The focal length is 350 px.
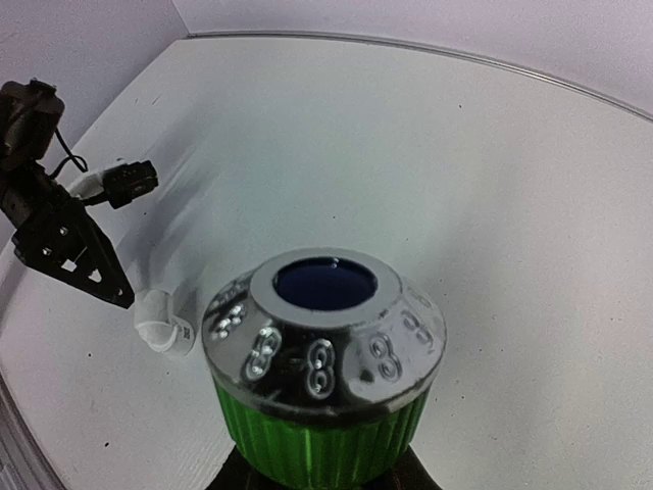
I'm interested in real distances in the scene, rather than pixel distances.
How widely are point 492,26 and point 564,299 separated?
1.201 feet

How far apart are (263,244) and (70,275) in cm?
17.9

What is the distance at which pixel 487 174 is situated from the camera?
31.3 cm

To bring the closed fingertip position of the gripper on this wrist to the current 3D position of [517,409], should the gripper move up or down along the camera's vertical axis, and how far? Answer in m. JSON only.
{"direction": "down", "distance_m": 0.071}

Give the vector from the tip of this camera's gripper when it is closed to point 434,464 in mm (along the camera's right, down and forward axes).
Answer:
(82, 108, 119)

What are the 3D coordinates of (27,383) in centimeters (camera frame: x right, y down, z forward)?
(-38.9, 18.4, 33.2)

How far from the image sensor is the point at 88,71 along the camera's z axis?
53.7 centimetres

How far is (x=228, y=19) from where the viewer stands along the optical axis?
0.61m

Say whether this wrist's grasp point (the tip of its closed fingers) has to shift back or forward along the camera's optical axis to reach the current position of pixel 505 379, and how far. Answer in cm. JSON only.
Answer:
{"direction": "forward", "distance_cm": 13.4}

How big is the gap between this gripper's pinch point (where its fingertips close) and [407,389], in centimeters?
5.3

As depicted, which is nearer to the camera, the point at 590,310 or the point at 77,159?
the point at 590,310

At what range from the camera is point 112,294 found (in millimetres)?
236

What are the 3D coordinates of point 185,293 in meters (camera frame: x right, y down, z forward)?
(-0.134, 0.048, 0.333)

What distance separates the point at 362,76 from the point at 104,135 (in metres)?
0.46

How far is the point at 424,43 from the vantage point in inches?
18.00

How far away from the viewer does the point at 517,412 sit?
21.3cm

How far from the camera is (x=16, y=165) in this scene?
0.23 m

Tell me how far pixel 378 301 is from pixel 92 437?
15.17 inches

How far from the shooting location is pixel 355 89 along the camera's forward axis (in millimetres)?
415

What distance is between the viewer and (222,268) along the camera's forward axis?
0.34m

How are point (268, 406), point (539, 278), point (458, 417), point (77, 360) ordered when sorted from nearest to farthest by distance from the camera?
point (268, 406) < point (458, 417) < point (539, 278) < point (77, 360)

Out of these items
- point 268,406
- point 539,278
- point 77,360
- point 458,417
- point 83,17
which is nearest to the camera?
point 268,406

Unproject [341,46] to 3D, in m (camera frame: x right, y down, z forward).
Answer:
(0.034, -0.301, 0.474)

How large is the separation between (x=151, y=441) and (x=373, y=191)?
0.32 m

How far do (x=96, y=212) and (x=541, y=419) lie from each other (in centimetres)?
56.8

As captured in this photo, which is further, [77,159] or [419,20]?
[77,159]

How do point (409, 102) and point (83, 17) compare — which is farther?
point (83, 17)
